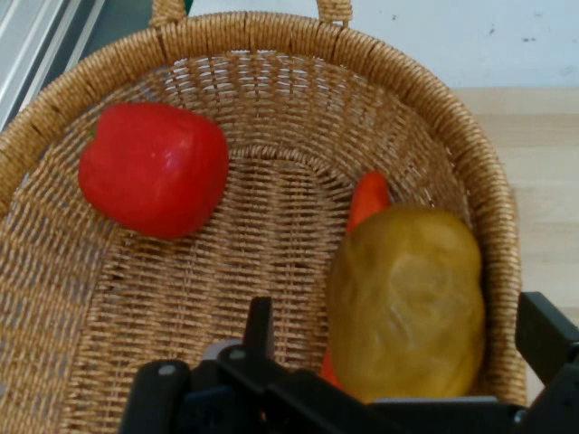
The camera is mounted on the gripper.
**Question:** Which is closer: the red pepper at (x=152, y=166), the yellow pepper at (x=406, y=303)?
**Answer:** the yellow pepper

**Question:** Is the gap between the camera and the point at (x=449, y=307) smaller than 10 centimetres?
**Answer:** nope

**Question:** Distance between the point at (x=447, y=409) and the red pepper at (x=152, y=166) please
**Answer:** about 20.2 centimetres

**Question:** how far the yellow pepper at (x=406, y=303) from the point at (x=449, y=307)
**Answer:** about 1.7 centimetres

